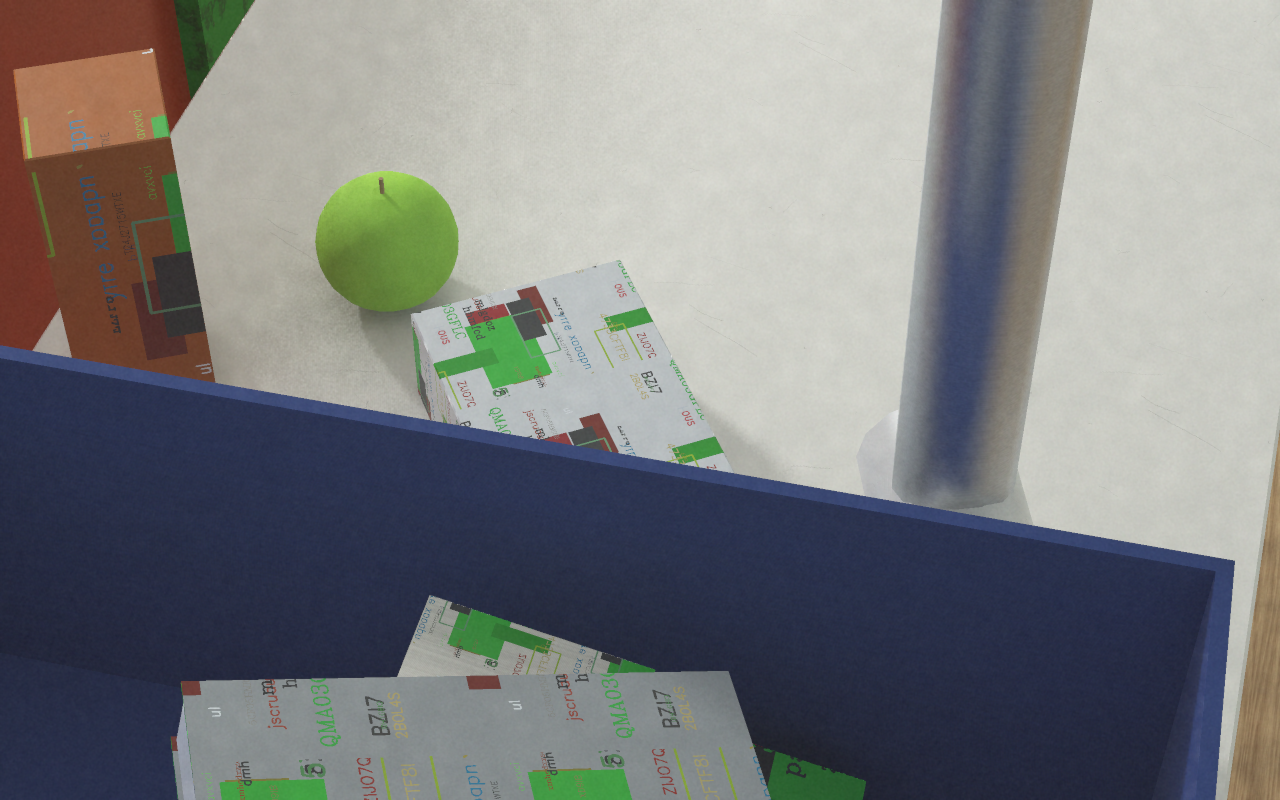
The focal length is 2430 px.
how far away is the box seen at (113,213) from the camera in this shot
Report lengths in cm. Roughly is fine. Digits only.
118
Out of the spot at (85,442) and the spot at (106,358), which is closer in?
spot at (85,442)
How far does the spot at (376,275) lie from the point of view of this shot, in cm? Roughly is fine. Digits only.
130
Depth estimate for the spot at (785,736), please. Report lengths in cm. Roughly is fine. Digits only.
108
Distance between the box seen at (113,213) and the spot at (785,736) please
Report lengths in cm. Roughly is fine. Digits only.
41
